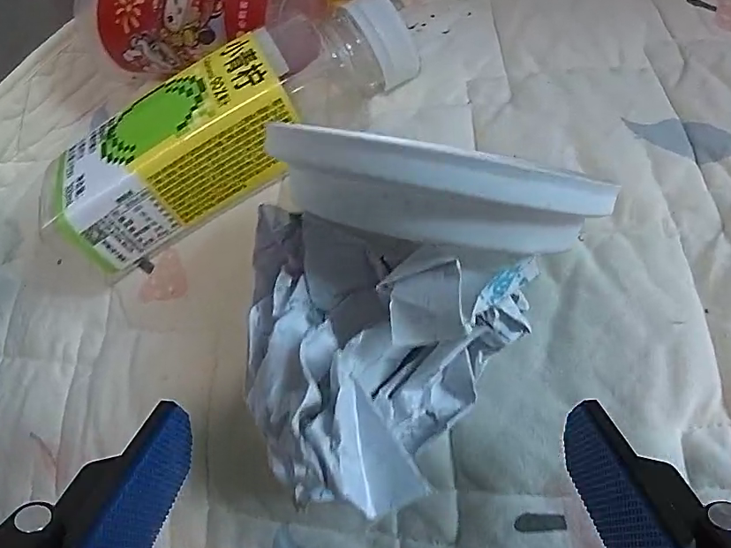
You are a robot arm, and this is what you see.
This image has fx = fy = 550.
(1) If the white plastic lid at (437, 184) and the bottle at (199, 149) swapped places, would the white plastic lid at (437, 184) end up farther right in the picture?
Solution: no
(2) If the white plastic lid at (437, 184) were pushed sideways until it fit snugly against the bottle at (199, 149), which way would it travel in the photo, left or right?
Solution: left
